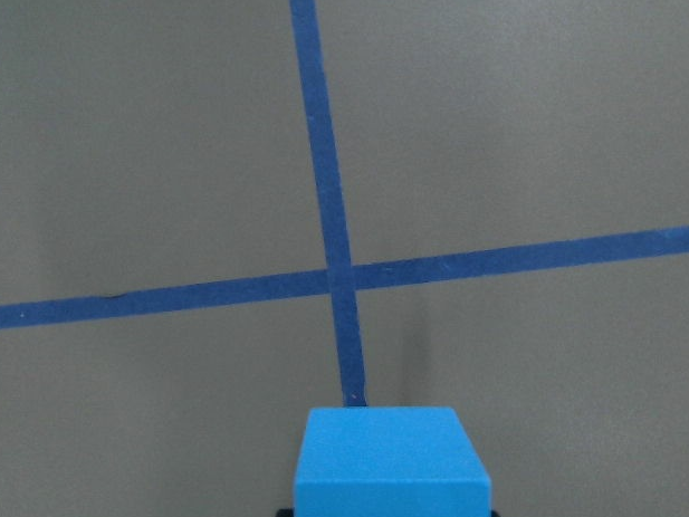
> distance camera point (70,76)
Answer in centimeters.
21.4 cm
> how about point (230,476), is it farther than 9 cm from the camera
yes
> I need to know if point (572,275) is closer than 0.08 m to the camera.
no
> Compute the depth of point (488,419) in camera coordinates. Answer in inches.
8.0 in
